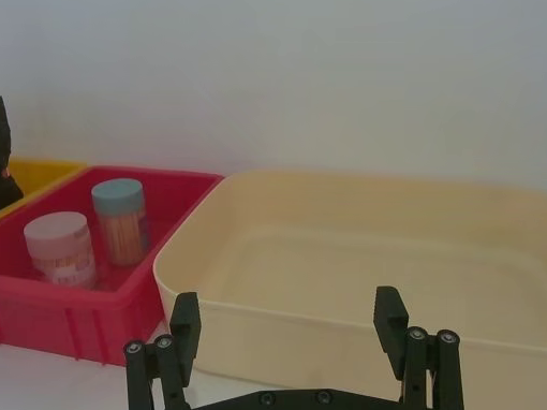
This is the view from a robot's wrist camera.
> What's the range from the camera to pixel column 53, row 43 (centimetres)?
Approximately 49.9 centimetres
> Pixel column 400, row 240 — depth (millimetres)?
Approximately 486 millimetres
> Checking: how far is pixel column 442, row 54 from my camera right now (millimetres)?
Approximately 426 millimetres
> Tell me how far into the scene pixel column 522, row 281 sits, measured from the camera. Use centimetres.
Approximately 42.6 centimetres
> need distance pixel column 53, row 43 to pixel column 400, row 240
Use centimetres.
Approximately 47.2 centimetres
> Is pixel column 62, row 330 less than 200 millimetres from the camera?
No
